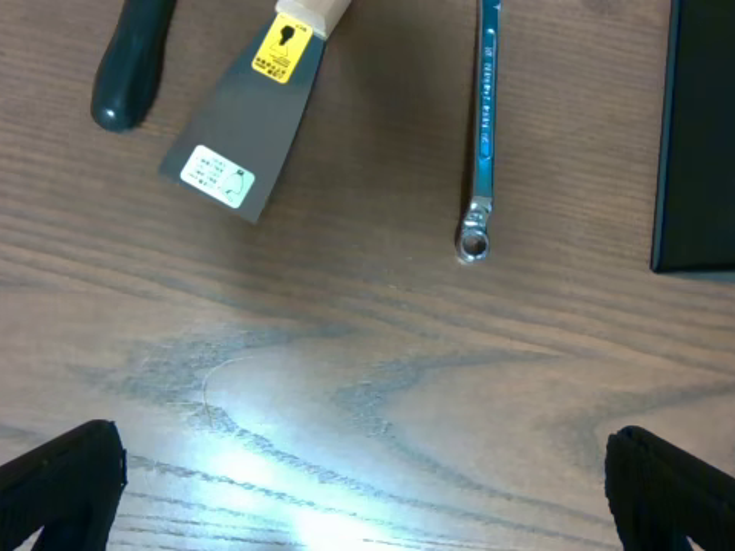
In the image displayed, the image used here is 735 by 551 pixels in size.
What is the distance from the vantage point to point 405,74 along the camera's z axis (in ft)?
0.804

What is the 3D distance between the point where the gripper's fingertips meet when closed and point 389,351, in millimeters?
145

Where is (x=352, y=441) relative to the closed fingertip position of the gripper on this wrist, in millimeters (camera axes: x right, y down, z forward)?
(-6, 45, 141)

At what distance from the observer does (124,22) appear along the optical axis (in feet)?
0.718

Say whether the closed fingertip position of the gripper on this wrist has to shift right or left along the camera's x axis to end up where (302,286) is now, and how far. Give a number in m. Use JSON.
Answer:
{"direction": "left", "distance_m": 0.030}

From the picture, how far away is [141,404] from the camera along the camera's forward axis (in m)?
0.226

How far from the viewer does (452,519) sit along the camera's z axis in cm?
24.1

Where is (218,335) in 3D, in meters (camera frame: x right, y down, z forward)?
(-0.069, 0.028, 0.231)

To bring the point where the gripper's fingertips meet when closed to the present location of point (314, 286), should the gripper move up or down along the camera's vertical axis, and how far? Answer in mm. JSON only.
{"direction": "up", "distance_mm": 28}

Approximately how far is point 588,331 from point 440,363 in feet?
0.258

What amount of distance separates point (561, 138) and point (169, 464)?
0.248 m

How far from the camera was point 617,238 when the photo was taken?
0.836 feet

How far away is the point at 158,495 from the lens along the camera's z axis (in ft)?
0.741

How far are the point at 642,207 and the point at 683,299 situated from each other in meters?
0.053

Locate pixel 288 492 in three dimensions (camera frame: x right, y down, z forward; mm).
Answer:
(-37, 102, 232)

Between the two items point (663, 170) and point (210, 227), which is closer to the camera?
point (210, 227)

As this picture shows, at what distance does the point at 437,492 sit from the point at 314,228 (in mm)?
140

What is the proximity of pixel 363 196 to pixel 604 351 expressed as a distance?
145mm

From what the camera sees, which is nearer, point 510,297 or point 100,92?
point 100,92

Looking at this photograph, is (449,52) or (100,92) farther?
(449,52)

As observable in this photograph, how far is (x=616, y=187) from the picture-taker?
256 millimetres

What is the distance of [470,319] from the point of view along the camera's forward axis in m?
0.245

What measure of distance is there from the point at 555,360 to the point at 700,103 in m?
0.141

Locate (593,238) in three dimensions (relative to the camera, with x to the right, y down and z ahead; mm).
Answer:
(115, -19, 253)

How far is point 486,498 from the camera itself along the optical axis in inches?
9.56
